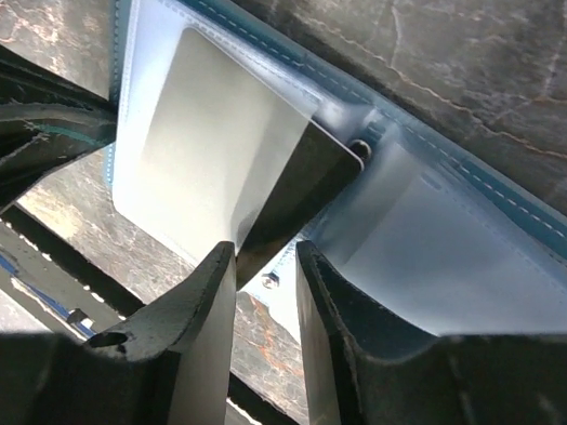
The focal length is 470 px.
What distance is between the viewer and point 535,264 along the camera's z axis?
11.1 centimetres

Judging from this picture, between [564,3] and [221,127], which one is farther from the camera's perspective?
[221,127]

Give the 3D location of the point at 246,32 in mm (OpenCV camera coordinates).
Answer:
(-9, -45, 114)

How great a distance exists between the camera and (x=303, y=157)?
123 millimetres

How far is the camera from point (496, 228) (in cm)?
11.0

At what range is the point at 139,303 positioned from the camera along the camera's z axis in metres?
0.266

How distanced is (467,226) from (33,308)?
0.350 meters

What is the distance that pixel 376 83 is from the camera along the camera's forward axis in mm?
107

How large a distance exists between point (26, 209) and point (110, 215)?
0.267ft

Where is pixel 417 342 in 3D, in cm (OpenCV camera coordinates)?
(2.0, 2.0, 7.2)

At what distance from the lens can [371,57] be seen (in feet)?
0.340

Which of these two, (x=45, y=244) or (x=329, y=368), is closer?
(x=329, y=368)

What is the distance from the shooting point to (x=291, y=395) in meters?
0.229

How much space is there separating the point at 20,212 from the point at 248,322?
6.53 inches

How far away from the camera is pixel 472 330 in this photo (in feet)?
0.411

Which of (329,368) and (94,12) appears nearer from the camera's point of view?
(329,368)

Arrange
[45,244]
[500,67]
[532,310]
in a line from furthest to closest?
[45,244]
[532,310]
[500,67]

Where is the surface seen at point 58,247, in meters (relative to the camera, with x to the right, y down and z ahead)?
(-0.135, 0.021, 0.277)

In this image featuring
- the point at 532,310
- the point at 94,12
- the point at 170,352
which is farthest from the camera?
the point at 94,12

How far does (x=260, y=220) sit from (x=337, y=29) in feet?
0.199

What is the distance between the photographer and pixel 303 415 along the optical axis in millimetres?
235

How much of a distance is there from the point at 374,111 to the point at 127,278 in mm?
180

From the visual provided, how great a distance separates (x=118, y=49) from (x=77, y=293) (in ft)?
0.664
